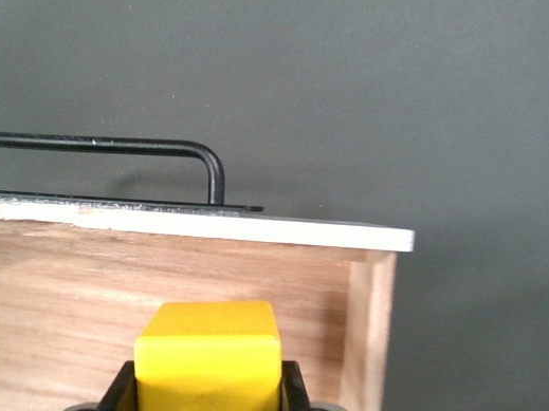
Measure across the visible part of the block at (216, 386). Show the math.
Actual size ≈ 4.8 cm
Edges: (137, 388), (278, 385)
Apparent size = √((278 − 137)² + (388 − 385)²) = 141 px
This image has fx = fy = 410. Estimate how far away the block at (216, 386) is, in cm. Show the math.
Distance from the camera = focal length × actual size ÷ apparent size = 410 × 4.8 ÷ 141 = 14.0 cm
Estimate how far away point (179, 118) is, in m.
0.339
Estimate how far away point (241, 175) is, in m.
0.341
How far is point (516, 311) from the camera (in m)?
0.339
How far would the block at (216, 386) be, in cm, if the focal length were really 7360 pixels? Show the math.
Distance from the camera = focal length × actual size ÷ apparent size = 7360 × 4.8 ÷ 141 = 250.6 cm
